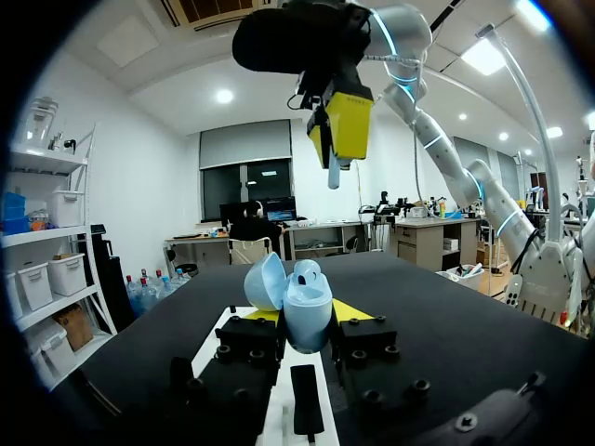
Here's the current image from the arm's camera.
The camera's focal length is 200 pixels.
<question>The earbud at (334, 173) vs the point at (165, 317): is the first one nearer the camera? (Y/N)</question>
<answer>Y.</answer>
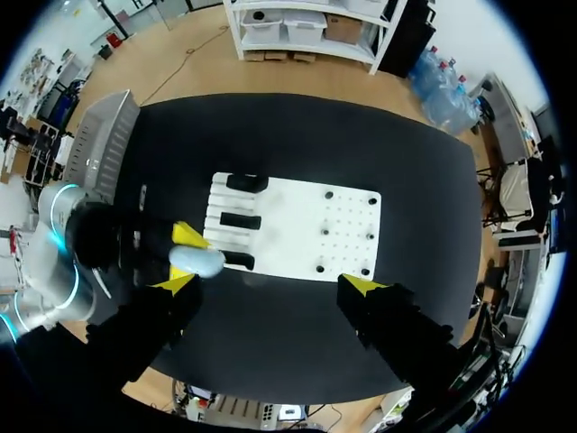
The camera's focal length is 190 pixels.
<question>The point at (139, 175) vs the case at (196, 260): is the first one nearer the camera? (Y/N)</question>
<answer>N.</answer>
